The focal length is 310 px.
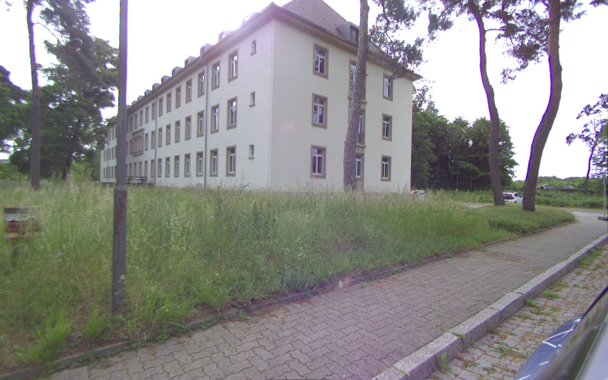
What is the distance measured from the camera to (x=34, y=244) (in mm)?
3479

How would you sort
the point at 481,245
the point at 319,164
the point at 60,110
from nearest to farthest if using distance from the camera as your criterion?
1. the point at 481,245
2. the point at 319,164
3. the point at 60,110

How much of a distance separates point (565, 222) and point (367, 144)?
14474 millimetres

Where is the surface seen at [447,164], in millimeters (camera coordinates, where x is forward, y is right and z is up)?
(70654, 33156, 4830)

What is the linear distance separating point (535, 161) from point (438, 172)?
189 feet

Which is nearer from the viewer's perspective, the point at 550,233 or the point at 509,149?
the point at 550,233

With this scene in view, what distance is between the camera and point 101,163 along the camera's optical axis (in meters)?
69.1

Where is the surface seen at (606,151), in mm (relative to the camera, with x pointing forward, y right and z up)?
(54340, 53043, 5765)

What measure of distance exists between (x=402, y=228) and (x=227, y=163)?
63.5 ft

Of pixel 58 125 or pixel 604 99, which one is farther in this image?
pixel 604 99

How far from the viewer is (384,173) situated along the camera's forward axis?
27.9 meters

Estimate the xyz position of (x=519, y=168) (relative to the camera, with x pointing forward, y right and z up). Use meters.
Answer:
(61.07, 42.60, 3.34)

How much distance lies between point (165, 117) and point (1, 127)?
17.5 meters

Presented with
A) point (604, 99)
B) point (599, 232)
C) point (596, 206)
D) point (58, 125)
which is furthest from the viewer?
point (604, 99)

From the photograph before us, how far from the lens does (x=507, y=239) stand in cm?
867

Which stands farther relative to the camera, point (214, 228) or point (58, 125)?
point (58, 125)

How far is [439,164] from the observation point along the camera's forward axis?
7677 cm

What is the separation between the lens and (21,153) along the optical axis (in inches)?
1610

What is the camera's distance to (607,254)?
8.01 meters

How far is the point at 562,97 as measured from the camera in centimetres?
1403

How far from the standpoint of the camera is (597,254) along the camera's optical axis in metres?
7.93

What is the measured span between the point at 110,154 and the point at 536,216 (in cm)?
6758

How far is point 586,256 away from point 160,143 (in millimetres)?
37738
